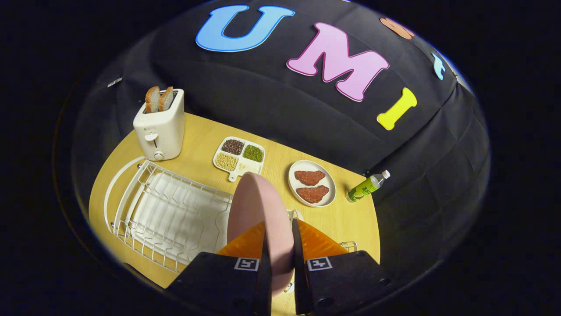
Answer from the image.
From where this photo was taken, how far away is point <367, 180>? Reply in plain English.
Around 46.6 centimetres.

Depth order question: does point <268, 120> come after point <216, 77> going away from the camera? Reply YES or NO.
YES

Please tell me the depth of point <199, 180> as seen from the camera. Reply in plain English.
Its depth is about 33.2 centimetres.

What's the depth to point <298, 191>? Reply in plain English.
Point <298, 191> sits about 43.7 centimetres away.

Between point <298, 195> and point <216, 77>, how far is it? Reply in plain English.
Best guess: 56.9 centimetres.

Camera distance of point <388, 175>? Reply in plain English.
Approximately 40.7 centimetres.

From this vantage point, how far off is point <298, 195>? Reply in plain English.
41.5 centimetres, roughly.

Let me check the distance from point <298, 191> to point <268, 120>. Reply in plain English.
35.3 centimetres

